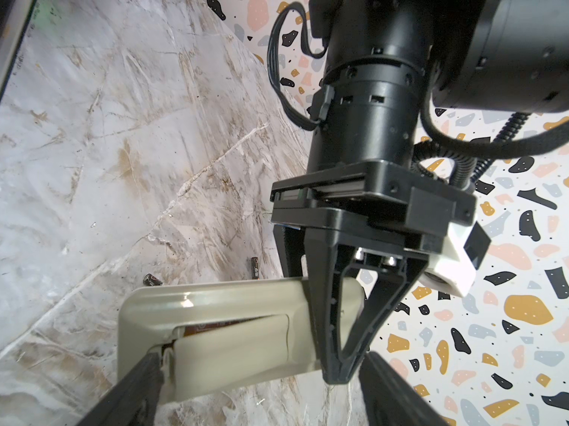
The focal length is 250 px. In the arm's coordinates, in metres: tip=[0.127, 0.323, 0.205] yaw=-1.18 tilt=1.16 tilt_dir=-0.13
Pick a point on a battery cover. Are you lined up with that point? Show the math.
Battery cover: at (232, 350)
Where the gripper would land if it went straight down: (218, 364)
Error right in the picture ≈ 0.004 m
Error up in the picture ≈ 0.005 m
Picture right, in the arm's axes = (cos(yaw), sin(yaw)) = (cos(-1.18), sin(-1.18)) = (0.381, -0.925)
Picture up, in the arm's axes = (-sin(yaw), cos(yaw)) = (0.925, 0.381)
Move = error right · picture right + error up · picture up = 0.004 · (0.381, -0.925) + 0.005 · (0.925, 0.381) = (0.006, -0.002) m
Goal = tip + move = (0.127, 0.323) + (0.006, -0.002) = (0.133, 0.321) m
Distance to move = √(0.006² + (-0.002)²) = 0.006 m
Lined up (within 0.02 m)? 0.006 < 0.02, so yes
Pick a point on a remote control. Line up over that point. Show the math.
Remote control: at (220, 299)
Where the gripper would land if it went straight down: (218, 364)
Error right in the picture ≈ -0.006 m
Error up in the picture ≈ 0.024 m
Picture right, in the arm's axes = (cos(yaw), sin(yaw)) = (cos(-1.18), sin(-1.18)) = (0.381, -0.925)
Picture up, in the arm's axes = (-sin(yaw), cos(yaw)) = (0.925, 0.381)
Move = error right · picture right + error up · picture up = -0.006 · (0.381, -0.925) + 0.024 · (0.925, 0.381) = (0.020, 0.015) m
Goal = tip + move = (0.127, 0.323) + (0.020, 0.015) = (0.147, 0.338) m
Distance to move = √(0.020² + 0.015²) = 0.025 m
Lined up before the move (within 0.02 m)? 0.025 ≥ 0.02, so no
